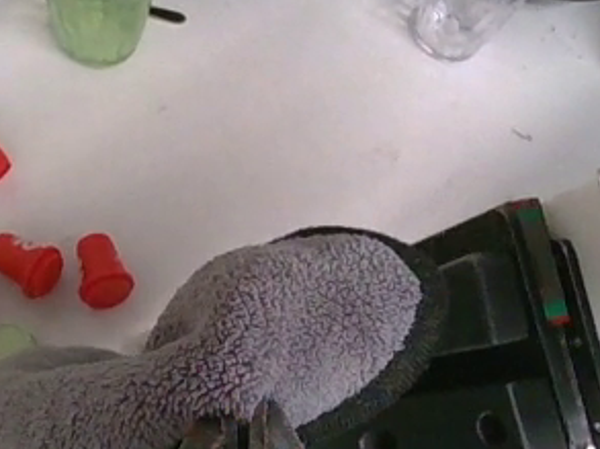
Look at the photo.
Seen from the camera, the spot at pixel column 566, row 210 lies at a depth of 0.20 m.
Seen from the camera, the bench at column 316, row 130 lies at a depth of 0.62 m.
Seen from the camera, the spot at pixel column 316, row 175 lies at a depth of 0.60 m.
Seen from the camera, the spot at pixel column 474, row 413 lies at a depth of 0.19 m.
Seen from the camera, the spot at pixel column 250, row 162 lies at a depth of 0.59 m.
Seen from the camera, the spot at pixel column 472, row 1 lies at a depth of 0.60 m.
